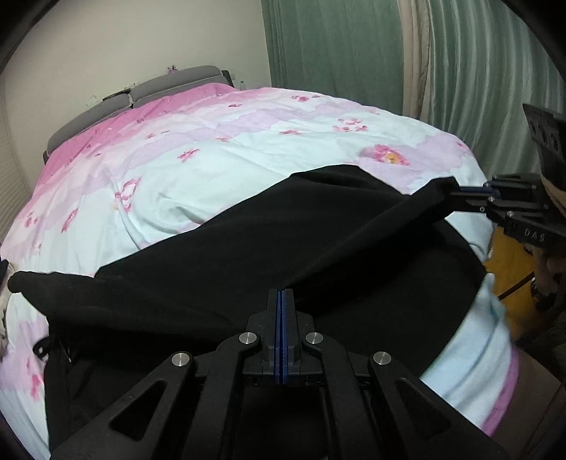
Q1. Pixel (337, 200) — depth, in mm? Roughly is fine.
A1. 232 millimeters.

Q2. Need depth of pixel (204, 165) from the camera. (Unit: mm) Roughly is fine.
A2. 346 millimeters.

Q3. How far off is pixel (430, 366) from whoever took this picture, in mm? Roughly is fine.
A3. 120 millimeters.

